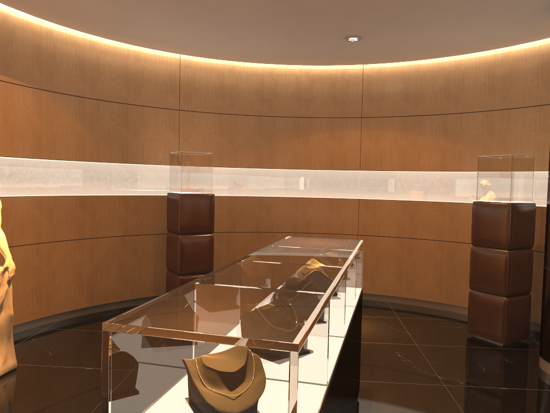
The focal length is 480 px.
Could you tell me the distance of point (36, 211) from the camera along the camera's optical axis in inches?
203

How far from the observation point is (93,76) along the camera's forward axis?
5.66m

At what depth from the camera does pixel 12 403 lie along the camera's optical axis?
3.49 metres

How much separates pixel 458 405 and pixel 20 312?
4334mm

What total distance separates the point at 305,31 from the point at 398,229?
9.74 feet

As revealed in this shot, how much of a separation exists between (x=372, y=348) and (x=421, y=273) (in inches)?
78.4

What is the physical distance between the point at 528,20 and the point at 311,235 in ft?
12.2

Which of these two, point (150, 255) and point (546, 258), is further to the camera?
point (150, 255)

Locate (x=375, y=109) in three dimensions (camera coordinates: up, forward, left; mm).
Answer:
(1357, 6665, -1402)

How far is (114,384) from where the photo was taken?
1421mm

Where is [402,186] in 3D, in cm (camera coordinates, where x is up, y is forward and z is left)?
(27, 657, -175)

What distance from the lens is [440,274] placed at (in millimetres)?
6335

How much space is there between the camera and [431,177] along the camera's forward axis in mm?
6369

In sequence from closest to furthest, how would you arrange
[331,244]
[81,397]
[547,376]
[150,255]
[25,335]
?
1. [331,244]
2. [81,397]
3. [547,376]
4. [25,335]
5. [150,255]

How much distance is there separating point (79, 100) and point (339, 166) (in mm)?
3514

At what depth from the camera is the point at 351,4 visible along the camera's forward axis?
4402mm

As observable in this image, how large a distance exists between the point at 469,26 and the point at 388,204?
2.55 metres

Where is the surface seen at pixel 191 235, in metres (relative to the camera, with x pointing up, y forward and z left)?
(-0.34, 5.71, 1.00)

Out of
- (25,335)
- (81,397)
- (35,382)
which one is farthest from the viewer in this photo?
(25,335)

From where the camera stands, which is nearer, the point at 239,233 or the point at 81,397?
the point at 81,397

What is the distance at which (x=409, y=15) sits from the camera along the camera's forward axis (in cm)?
464

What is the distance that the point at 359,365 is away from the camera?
3.64 meters

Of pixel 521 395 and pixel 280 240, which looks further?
pixel 521 395
